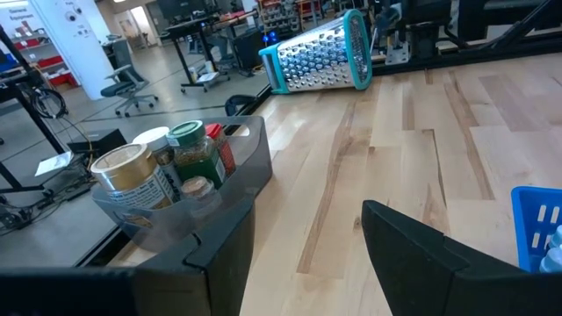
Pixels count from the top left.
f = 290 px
left shift needed to align gripper with the grey bin seen at <176, 190>? Write 1 for yes and 0 for no.
1
Give me the range from the camera to the grey bin seen at <176, 190>.
34.1 cm.
